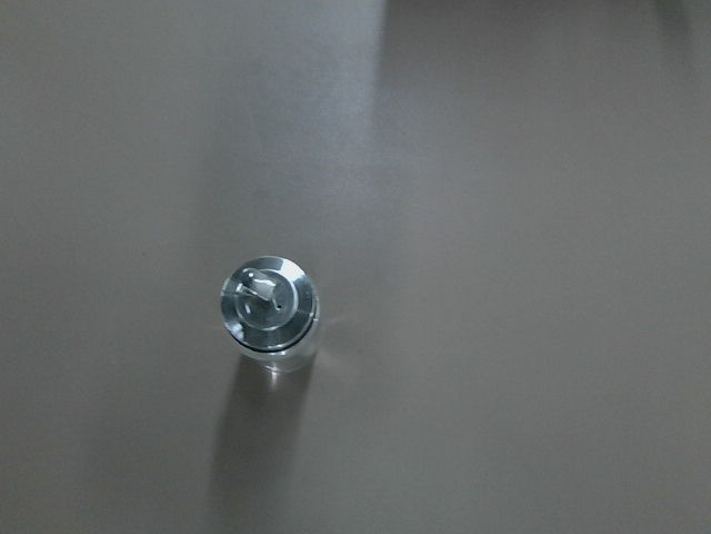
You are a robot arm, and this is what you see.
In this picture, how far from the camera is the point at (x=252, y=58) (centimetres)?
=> 48.8 centimetres
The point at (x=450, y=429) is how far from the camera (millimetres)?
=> 427 millimetres
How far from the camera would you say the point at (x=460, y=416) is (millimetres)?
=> 431 millimetres
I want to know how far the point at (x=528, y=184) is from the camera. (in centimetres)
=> 48.4 centimetres
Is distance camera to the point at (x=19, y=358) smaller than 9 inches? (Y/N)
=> N
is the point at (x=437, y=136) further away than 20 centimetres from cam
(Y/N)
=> Y
